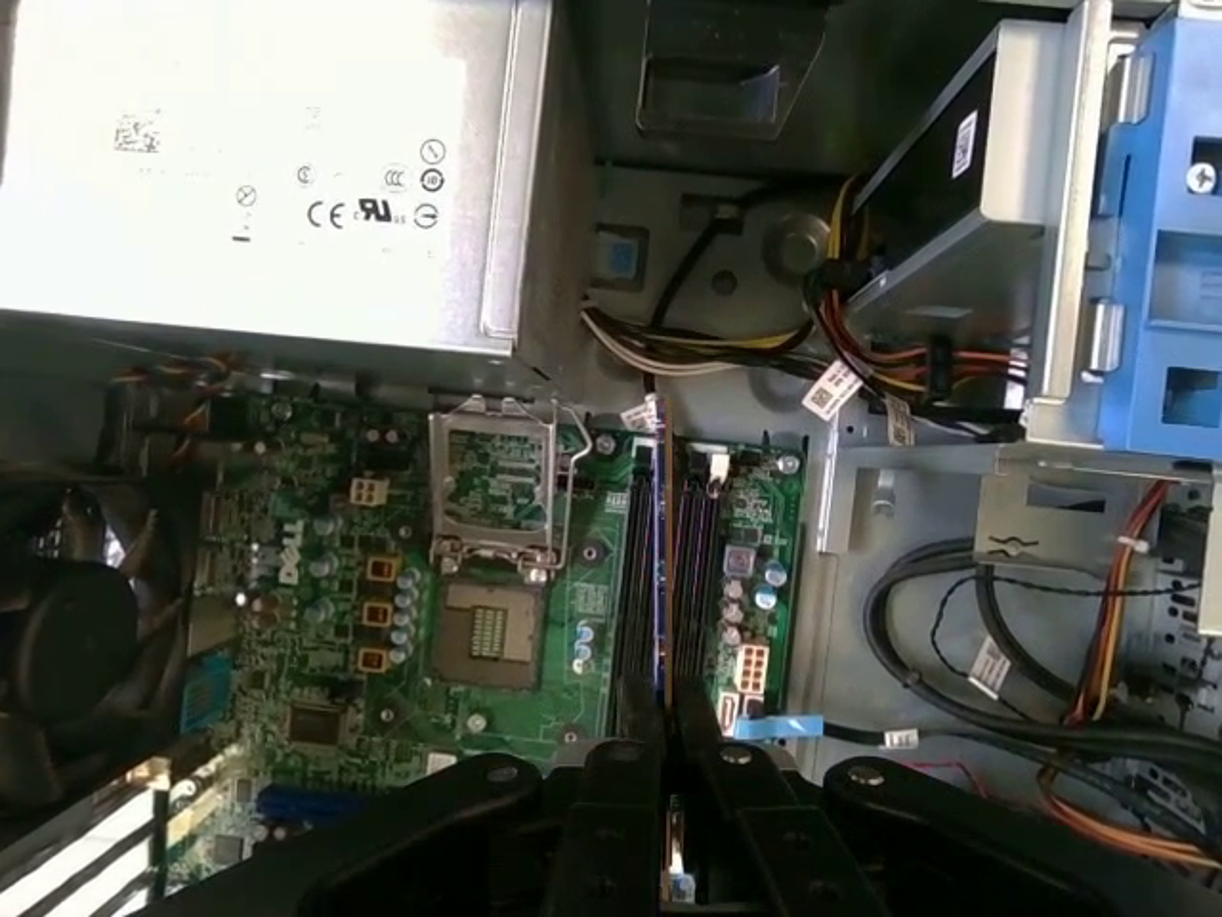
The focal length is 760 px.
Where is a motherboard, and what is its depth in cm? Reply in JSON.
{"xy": [426, 577], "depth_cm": 30.2}
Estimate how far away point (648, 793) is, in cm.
10.0
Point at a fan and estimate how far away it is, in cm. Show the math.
Location: (90, 629)
Edge pixels: (92, 484), (92, 788)
Apparent size = 788 − 484 = 304 px
Real size ≈ 9.0 cm
Depth = focal length × real size / apparent size = 760 × 9.0 / 304 = 22.5 cm
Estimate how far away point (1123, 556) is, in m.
0.247
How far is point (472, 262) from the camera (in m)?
0.158
